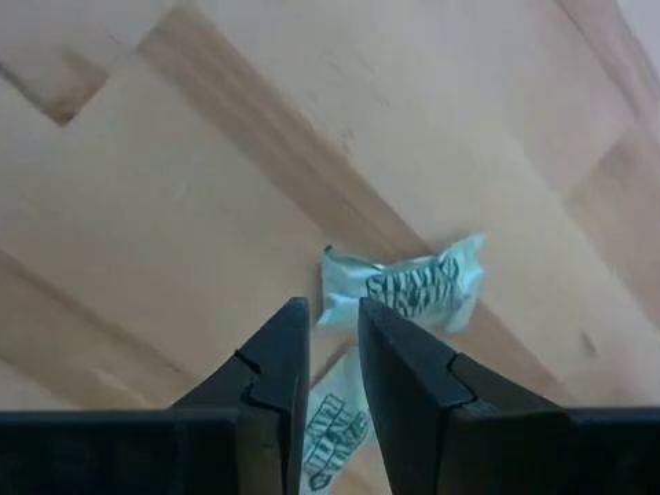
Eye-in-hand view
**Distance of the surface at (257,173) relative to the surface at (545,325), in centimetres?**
Around 11.4 cm, point to point.

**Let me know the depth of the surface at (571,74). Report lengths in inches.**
5.7 in.

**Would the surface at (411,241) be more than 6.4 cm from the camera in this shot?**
yes

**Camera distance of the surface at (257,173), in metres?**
Somewhere near 0.119 m.

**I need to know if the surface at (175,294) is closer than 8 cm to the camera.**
no

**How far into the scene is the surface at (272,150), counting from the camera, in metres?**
It's roughly 0.119 m from the lens.

